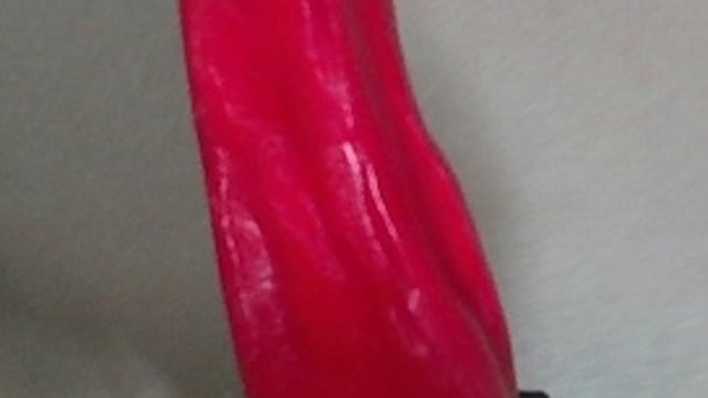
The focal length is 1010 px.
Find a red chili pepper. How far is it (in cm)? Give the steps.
Pixel: (360, 290)
Edge pixels: (228, 305), (489, 269)
Span in the image = √((489 − 228)² + (305 − 269)²) = 263 px
Real span ≈ 3.3 cm
Distance from the camera = focal length × real span ÷ span in the image = 1010 × 3.3 ÷ 263 = 12.7 cm
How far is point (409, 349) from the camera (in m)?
0.117
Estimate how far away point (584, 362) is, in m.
0.175
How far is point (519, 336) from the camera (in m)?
0.172
